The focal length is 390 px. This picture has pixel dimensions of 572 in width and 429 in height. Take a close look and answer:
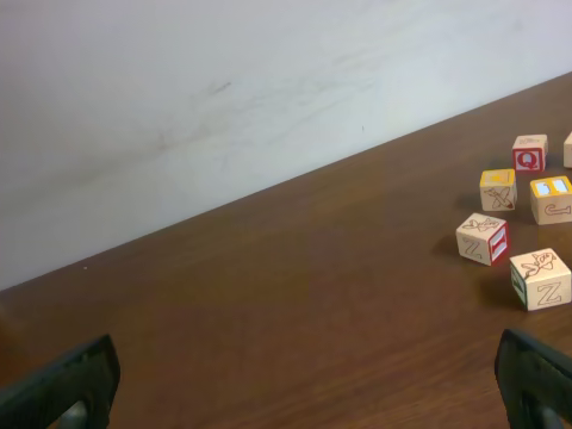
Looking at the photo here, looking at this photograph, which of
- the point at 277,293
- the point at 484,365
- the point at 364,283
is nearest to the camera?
the point at 484,365

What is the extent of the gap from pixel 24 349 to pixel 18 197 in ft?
0.841

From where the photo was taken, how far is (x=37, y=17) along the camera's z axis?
525mm

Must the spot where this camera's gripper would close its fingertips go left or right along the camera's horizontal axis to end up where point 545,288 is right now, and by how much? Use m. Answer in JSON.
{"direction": "right", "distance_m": 0.178}

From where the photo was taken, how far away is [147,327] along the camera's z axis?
1.456 feet

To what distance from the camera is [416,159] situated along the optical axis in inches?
21.40

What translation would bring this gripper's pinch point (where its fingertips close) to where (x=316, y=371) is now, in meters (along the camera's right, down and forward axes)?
(0.019, 0.090, 0.209)

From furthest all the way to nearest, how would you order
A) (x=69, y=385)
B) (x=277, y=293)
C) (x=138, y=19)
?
1. (x=138, y=19)
2. (x=277, y=293)
3. (x=69, y=385)

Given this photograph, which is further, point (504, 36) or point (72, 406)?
point (504, 36)

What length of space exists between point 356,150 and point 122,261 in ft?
1.362

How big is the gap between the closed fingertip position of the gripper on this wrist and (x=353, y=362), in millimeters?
223

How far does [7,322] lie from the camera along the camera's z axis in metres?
0.586

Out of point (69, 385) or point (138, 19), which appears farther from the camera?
point (138, 19)

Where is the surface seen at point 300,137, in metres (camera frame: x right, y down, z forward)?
(0.025, -0.124, 0.623)

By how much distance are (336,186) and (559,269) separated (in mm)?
337

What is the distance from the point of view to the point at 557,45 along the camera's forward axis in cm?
58.1

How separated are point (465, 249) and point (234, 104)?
40.1cm

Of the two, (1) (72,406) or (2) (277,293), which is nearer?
(1) (72,406)

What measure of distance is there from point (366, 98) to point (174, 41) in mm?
292

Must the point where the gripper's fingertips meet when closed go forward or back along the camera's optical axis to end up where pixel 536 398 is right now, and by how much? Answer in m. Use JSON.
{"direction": "back", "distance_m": 0.020}

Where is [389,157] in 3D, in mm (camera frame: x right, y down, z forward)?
(157, -86, 580)

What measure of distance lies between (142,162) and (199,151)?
91mm

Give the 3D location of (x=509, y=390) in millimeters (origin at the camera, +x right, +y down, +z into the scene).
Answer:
(51, 40, 85)

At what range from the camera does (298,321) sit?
0.360 metres

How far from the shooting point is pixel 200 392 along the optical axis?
13.06 inches

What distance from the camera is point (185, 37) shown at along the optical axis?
1.784 ft

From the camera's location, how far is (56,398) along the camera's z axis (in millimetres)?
74
